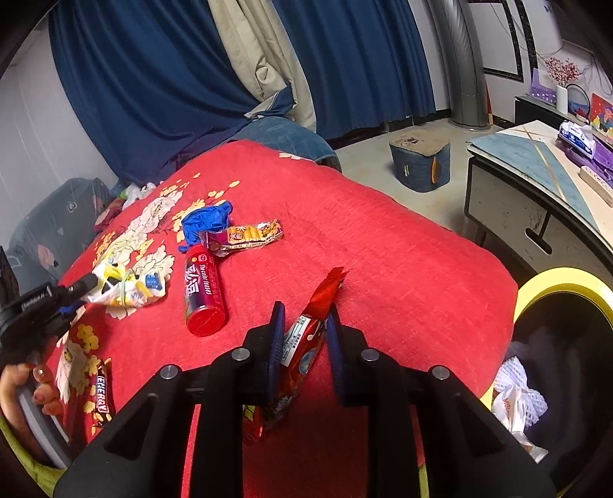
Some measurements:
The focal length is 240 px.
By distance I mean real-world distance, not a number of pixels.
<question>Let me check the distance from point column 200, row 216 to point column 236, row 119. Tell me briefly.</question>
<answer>Around 1.41 meters.</answer>
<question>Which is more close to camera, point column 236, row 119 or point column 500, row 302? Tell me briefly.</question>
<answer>Going with point column 500, row 302.</answer>
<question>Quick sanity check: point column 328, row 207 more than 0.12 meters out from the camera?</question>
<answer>Yes.</answer>
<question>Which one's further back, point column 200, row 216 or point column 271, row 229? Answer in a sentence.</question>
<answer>It's point column 200, row 216.</answer>
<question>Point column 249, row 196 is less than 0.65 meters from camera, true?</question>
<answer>Yes.</answer>
